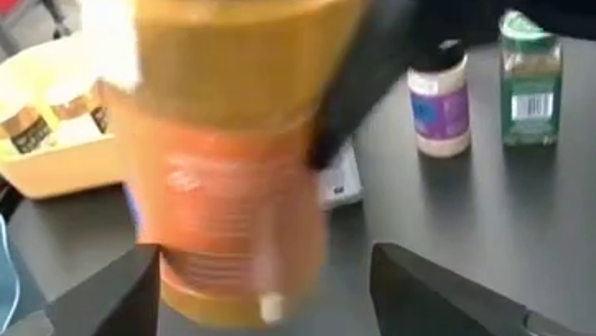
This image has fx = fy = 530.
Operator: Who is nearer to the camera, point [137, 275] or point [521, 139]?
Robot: Point [137, 275].
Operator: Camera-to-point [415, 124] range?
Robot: 49.7 centimetres.
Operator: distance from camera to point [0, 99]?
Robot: 61.3 centimetres.
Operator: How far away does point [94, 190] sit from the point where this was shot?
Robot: 59.3 centimetres.
